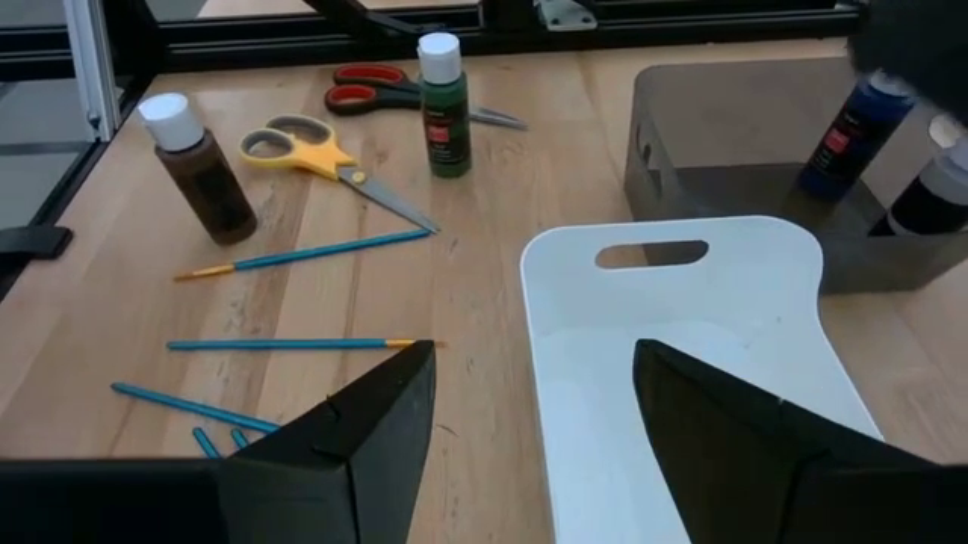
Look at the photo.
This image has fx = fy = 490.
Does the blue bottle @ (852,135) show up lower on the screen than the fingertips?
No

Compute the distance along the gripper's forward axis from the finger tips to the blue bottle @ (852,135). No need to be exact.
23 centimetres

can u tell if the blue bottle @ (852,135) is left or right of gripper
Right

